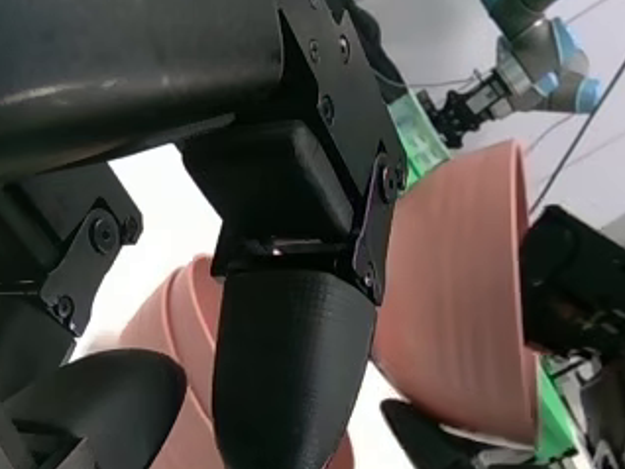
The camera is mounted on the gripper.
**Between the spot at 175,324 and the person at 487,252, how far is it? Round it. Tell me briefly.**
This image doesn't seem to have a person in it.

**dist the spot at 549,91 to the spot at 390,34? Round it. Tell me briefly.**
55 centimetres

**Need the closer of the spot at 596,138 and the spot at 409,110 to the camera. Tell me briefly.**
The spot at 409,110 is nearer.

